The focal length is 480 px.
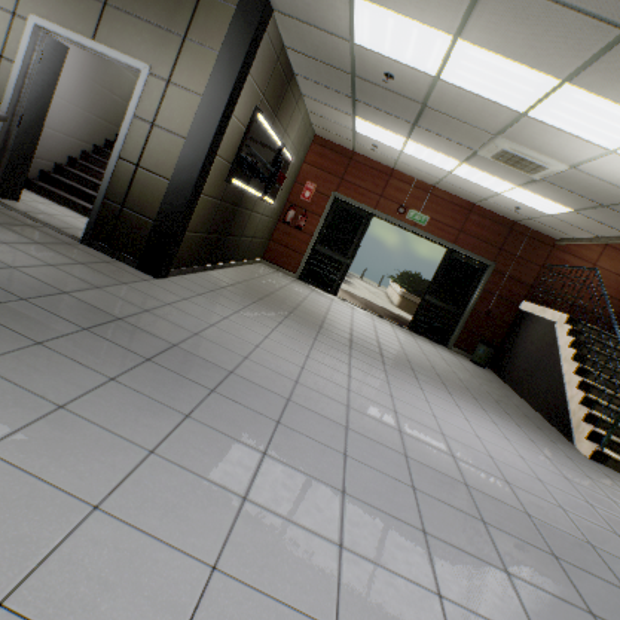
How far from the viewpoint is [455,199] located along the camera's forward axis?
437 inches

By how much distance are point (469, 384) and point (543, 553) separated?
5.07 metres

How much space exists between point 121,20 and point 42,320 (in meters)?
3.95

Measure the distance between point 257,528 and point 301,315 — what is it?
17.4 feet

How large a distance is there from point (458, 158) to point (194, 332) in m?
5.72

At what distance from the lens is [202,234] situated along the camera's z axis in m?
6.49

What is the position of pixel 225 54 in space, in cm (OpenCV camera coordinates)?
(-93, -279, 514)

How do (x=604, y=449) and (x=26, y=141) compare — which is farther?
(x=604, y=449)

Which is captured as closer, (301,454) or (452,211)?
(301,454)

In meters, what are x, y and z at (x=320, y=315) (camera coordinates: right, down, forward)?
(0.16, 0.10, 8.09)

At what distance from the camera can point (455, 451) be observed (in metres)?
4.36

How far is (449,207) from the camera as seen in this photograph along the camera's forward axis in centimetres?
1112

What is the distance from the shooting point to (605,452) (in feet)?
21.4

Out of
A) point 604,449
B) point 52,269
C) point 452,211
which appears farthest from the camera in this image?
point 452,211

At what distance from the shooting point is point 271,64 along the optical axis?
241 inches

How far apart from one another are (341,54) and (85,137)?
5106mm

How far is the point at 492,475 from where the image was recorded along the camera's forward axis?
4184 millimetres

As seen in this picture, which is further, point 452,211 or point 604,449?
point 452,211

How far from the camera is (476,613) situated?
223 cm

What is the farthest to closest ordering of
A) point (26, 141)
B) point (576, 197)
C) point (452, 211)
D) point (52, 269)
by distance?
1. point (452, 211)
2. point (576, 197)
3. point (26, 141)
4. point (52, 269)

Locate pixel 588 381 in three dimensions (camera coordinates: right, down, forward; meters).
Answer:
(4.32, 1.11, 7.61)

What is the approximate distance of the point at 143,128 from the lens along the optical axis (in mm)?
5361

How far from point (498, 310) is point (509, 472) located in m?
7.47
